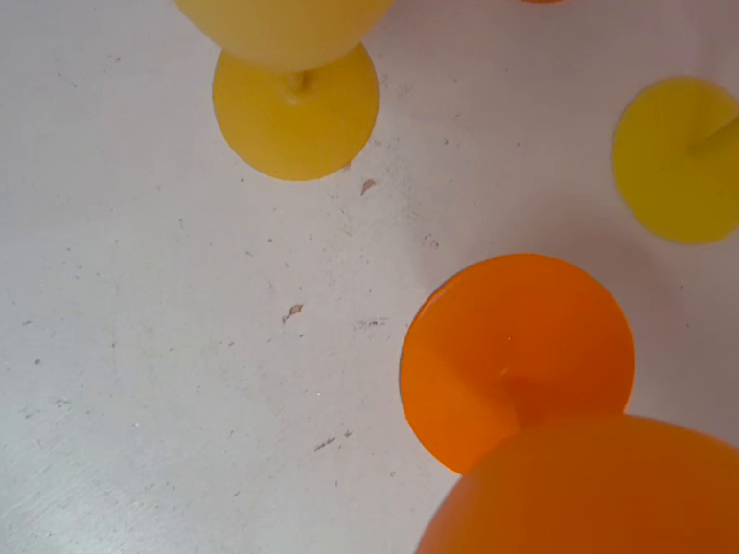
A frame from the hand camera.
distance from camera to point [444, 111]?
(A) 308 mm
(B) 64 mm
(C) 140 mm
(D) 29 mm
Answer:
A
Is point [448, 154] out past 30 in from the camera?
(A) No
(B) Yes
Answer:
A
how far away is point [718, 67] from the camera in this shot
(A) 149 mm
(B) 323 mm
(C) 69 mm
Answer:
B
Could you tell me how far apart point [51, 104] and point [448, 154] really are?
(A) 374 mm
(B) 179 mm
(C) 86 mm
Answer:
B
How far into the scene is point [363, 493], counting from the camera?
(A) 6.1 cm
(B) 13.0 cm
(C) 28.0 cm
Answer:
C
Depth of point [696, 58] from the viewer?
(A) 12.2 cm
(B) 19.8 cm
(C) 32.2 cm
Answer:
C
